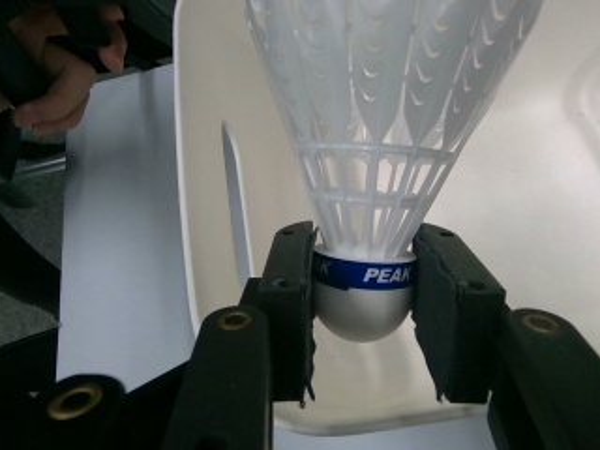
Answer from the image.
> Report the depth value at the surface at (503, 274).
234 millimetres
> So how far away from us is the surface at (209, 349) in this picture?
62 millimetres
> Measure the straight-line distance from the surface at (381, 27) to the surface at (2, 222).
404 millimetres
> ok so the surface at (353, 134) and the surface at (454, 216), which one is further away from the camera in this shot
The surface at (454, 216)
> Which of the two, the surface at (2, 222) or the surface at (68, 285), is further from the camera?
The surface at (2, 222)
> Range to the surface at (381, 27)?
58 millimetres
